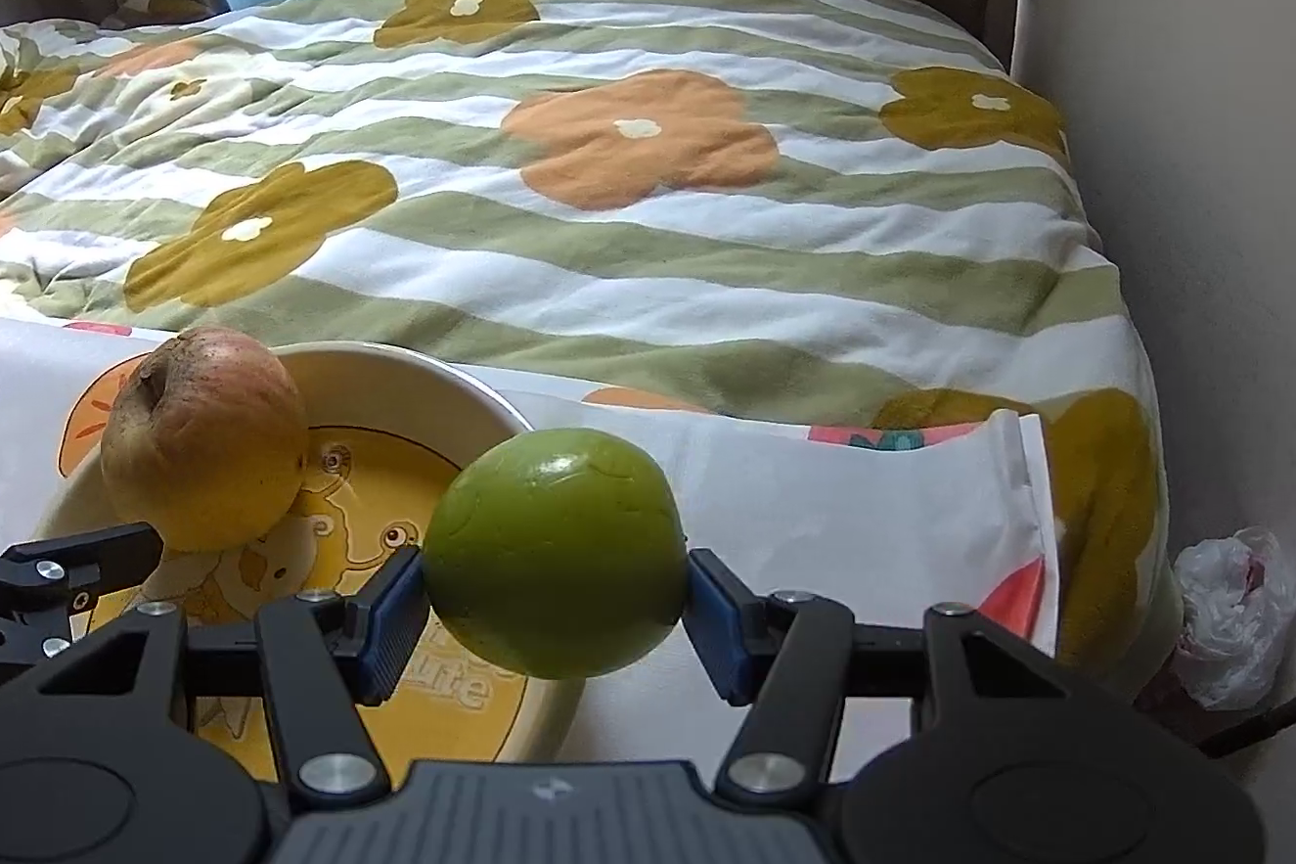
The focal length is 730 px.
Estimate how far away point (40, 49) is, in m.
1.130
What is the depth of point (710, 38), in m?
0.828
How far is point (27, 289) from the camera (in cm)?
73.1
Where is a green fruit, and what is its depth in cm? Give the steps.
Location: (555, 552)
Edge pixels: (423, 554), (687, 554)
Apparent size = 687 − 423 = 264 px
Real size ≈ 4.7 cm
Depth = focal length × real size / apparent size = 730 × 4.7 / 264 = 13.0 cm
